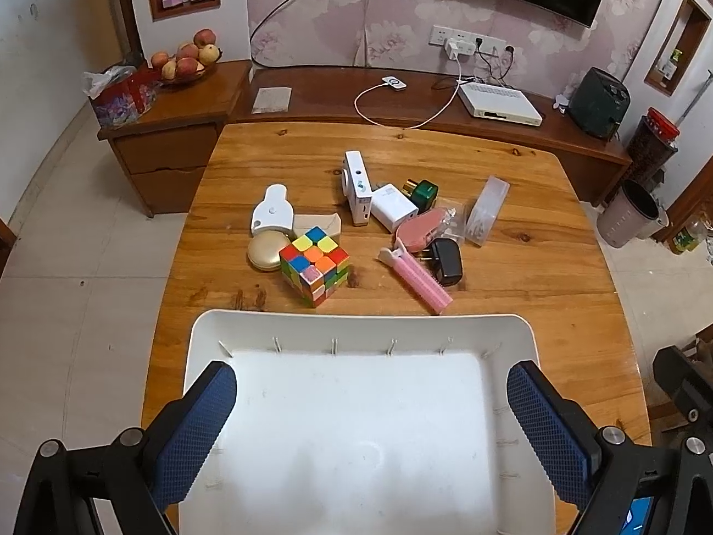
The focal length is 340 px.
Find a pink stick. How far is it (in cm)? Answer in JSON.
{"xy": [417, 280], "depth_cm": 38.8}
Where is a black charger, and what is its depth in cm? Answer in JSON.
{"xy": [447, 262], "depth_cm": 40.2}
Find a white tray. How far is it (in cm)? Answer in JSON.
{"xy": [362, 325], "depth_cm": 31.7}
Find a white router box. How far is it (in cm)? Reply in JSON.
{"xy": [500, 101], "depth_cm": 115.4}
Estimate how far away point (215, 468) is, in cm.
25.8
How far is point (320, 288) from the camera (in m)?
0.36
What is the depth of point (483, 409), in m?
0.33
